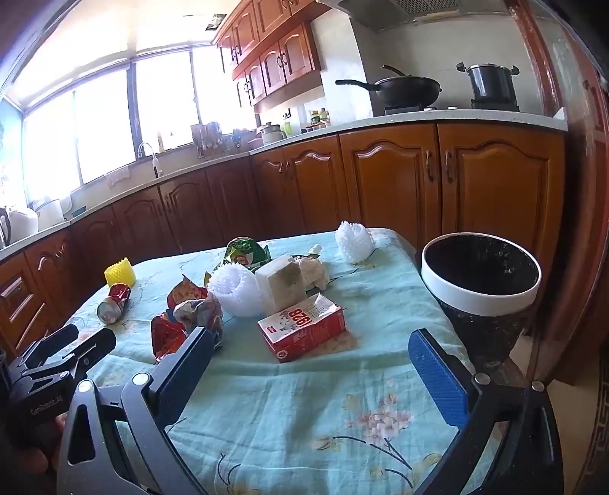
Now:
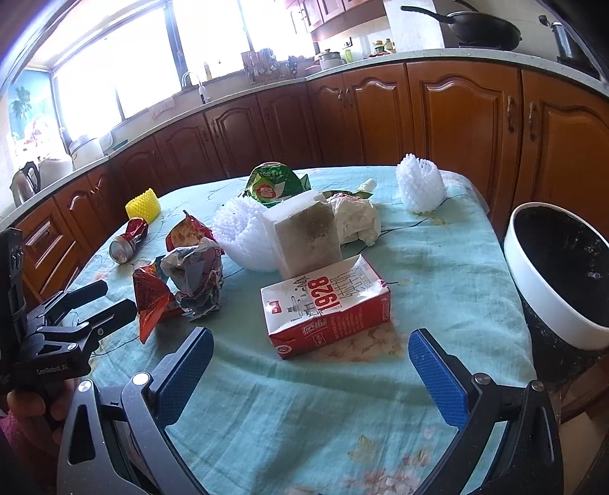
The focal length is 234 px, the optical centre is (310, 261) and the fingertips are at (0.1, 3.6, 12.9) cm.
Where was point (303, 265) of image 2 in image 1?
[284, 303]
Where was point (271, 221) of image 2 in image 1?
[264, 276]
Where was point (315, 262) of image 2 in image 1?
[291, 301]
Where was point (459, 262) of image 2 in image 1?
[386, 288]
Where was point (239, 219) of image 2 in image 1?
[232, 279]
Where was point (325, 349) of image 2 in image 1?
[307, 354]
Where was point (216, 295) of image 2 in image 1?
[221, 334]
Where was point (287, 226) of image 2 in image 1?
[275, 278]
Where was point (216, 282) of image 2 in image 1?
[220, 324]
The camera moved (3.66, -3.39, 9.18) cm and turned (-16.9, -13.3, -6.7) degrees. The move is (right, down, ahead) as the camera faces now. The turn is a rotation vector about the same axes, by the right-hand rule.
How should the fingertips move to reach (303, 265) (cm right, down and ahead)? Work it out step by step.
Match in image 1: (284, 303)
Lens distortion: small
Without the rotation = (284, 303) rotated by (16.9, 13.3, 6.7) degrees = (338, 233)
Shift in x = 338 − 303 = 35 px
Pixels from centre = 338 − 310 = 28 px
Depth = (focal length × move right − pixels from centre × move ahead) / shift = (234 × 3.66 − 28 × 9.18) / 35 = (856.44 − 257.04) / 35 = 599.4 / 35 = 17.1 cm
Right of the camera = (x − centre x) × depth / focal length = (303 − 310) × 17.1 / 234 = -0.5 cm
Down from the camera = (y − centre y) × depth / focal length = (265 − 261) × 17.1 / 234 = 0.3 cm
From the fingertips = (right, down, depth) − fingertips = (-0.5, 0.3, 17.1) − (0.1, 3.6, 12.9) = (-0.6, -3.3, 4.2) cm
Between the fingers? no
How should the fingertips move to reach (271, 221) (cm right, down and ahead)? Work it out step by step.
Match in image 1: (264, 276)
Lens distortion: small
Without the rotation = (264, 276) rotated by (16.9, 13.3, 6.7) degrees = (321, 204)
Shift in x = 321 − 271 = 50 px
Pixels from centre = 321 − 310 = 11 px
Depth = (focal length × move right − pixels from centre × move ahead) / shift = (234 × 3.66 − 11 × 9.18) / 50 = (856.44 − 100.98) / 50 = 755.46 / 50 = 15.1 cm
Right of the camera = (x − centre x) × depth / focal length = (271 − 310) × 15.1 / 234 = -2.5 cm
Down from the camera = (y − centre y) × depth / focal length = (221 − 261) × 15.1 / 234 = -2.6 cm
From the fingertips = (right, down, depth) − fingertips = (-2.5, -2.6, 15.1) − (0.1, 3.6, 12.9) = (-2.6, -6.2, 2.2) cm
Between the fingers? no
